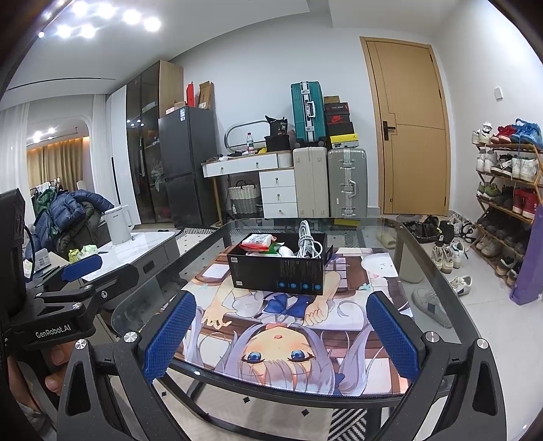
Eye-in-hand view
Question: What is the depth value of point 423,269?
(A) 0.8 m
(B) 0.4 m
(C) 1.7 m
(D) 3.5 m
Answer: (B)

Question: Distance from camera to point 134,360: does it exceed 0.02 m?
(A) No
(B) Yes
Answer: (B)

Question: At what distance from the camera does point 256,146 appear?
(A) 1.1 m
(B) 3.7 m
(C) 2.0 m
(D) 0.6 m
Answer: (C)

